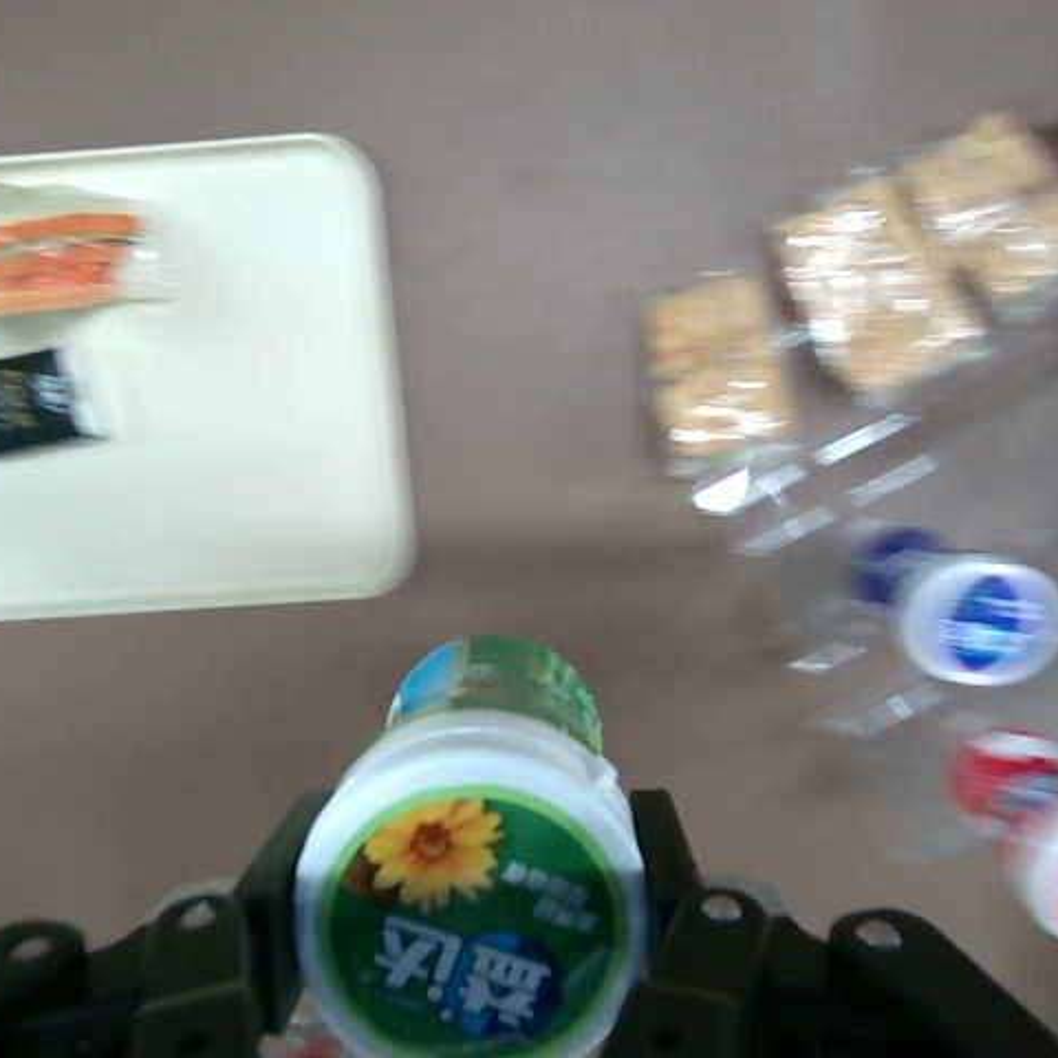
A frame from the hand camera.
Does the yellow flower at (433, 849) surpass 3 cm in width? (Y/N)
N
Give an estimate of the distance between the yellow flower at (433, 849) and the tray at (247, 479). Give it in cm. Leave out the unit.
43.4
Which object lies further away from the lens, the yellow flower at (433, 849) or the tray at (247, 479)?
tray
